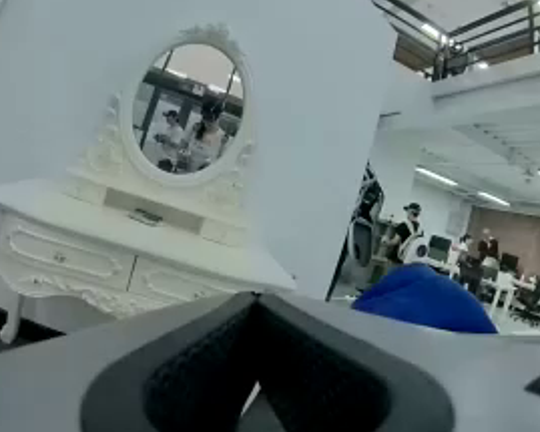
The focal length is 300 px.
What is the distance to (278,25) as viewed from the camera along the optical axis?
1.18 metres

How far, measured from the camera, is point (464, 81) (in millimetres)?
3041

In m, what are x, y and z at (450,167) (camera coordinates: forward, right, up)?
(5.414, 3.518, 0.815)

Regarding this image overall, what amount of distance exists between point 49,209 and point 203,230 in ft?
1.76

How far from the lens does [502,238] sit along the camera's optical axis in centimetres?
618.0

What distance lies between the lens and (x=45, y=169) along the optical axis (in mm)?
1046

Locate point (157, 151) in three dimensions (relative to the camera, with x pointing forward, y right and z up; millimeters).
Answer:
(1166, -458, 251)

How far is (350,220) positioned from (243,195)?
568mm

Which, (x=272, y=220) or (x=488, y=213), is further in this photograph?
(x=488, y=213)

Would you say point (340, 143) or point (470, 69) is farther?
point (470, 69)

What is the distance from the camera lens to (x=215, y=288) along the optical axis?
0.89 metres

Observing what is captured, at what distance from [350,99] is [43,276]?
4.645ft

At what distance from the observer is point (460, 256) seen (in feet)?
19.27

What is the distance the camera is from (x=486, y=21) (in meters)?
2.94

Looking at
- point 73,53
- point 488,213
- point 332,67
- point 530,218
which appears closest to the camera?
point 73,53

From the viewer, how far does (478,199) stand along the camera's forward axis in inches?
240.37

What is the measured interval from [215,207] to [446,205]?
6289 mm
